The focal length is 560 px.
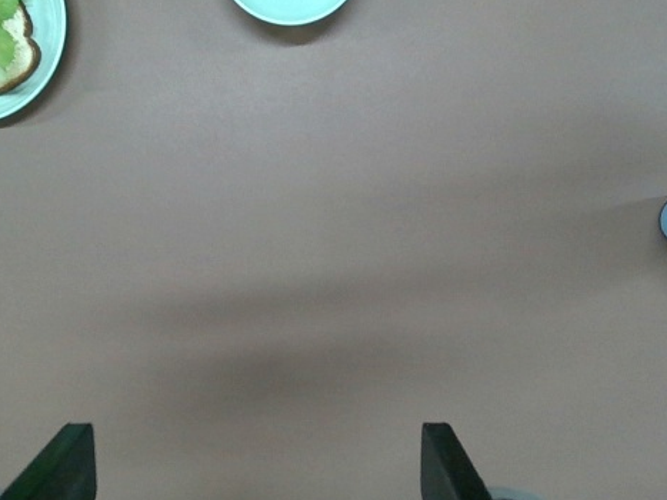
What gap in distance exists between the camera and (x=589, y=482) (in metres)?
0.636

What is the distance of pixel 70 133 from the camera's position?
52.7cm

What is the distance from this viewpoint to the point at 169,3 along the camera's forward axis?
0.517 m

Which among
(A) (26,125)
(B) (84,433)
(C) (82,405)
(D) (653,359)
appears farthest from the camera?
(D) (653,359)

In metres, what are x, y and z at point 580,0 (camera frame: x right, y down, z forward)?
(0.245, -0.248, 0.554)

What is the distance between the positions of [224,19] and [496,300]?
1.303ft

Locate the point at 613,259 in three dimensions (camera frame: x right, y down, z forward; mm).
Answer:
(292, 9, 599)

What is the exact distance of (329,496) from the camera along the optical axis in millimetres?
611

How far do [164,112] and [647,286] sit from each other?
20.97 inches

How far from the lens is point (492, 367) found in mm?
605

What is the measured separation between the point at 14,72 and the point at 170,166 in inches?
6.56

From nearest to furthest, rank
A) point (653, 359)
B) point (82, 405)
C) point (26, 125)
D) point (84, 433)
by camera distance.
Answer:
point (84, 433) < point (26, 125) < point (82, 405) < point (653, 359)

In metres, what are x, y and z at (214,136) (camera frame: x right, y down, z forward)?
(-0.118, -0.113, 0.541)

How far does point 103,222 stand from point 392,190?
0.964 feet

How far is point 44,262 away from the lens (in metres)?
0.544

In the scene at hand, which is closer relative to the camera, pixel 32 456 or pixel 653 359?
pixel 32 456

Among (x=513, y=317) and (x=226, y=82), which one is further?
(x=513, y=317)

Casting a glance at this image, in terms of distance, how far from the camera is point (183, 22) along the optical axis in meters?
0.521

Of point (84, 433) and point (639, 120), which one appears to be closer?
point (84, 433)

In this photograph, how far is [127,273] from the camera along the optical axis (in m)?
0.554

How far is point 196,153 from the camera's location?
0.542 metres

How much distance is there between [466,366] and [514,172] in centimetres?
20.9

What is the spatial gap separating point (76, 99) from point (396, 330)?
400 mm
